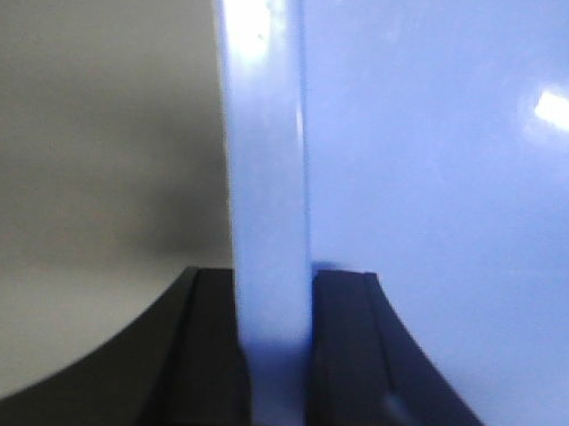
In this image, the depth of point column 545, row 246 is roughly 16 cm.
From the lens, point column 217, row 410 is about 8 cm away.
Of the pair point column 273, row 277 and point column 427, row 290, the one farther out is point column 427, row 290.
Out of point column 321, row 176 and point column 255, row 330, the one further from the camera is point column 321, row 176.
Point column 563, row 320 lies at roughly 17 cm from the camera.
